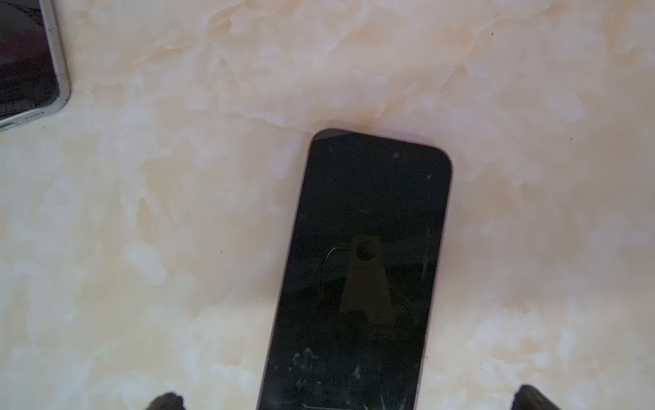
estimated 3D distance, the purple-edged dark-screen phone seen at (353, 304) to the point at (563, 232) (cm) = 10.8
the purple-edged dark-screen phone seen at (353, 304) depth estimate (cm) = 15.5
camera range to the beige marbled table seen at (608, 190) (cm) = 15.8
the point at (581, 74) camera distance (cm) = 16.7
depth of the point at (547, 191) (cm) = 16.1
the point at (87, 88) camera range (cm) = 19.3
